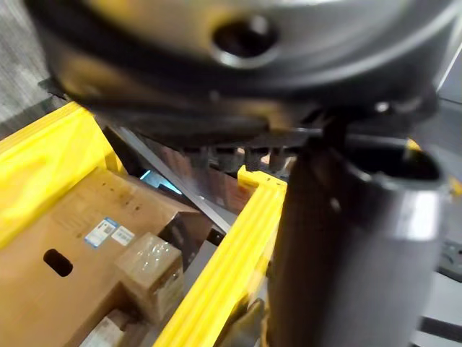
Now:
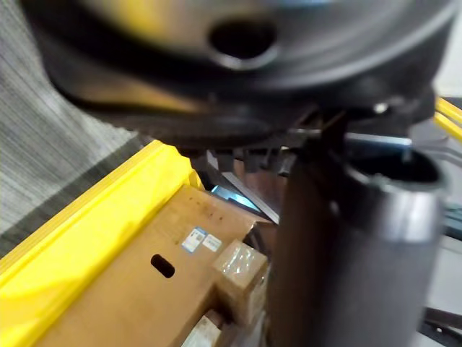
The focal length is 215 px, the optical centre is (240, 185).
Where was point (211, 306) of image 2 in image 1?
[115, 306]
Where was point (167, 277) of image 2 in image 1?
[63, 275]
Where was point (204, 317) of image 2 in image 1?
[106, 318]
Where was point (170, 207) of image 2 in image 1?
[76, 193]
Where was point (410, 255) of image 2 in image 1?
moved
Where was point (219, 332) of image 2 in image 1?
[122, 333]
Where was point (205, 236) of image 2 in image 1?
[116, 228]
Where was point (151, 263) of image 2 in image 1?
[44, 259]
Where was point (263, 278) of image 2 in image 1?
[176, 274]
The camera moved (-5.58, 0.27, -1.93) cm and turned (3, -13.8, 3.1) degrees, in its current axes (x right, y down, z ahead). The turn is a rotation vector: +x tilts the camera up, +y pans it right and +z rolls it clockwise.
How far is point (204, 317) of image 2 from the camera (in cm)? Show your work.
In image 1: (106, 318)
Lens distortion: small
Corrected for the turn = (106, 318) rotated by (-3, 13.8, -3.1) degrees = (173, 324)
Disparity in x = 173 - 204 = -31 px
Pixels from centre = 173 - 240 = -67 px
Depth = (focal length * move right - pixels from centre * move ahead) / disparity = (215 * (-5.58) - (-67) * (-1.93)) / (-31) = (-1199.7 - 129.31) / (-31) = -1329.01 / (-31) = 42.9 cm
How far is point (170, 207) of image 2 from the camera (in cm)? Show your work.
In image 1: (76, 193)
Lens distortion: small
Corrected for the turn = (76, 193) rotated by (-3, 13.8, -3.1) degrees = (147, 209)
Disparity in x = 147 - 170 = -23 px
Pixels from centre = 147 - 240 = -93 px
Depth = (focal length * move right - pixels from centre * move ahead) / disparity = (215 * (-5.58) - (-93) * (-1.93)) / (-23) = (-1199.7 - 179.49) / (-23) = -1379.19 / (-23) = 60.0 cm
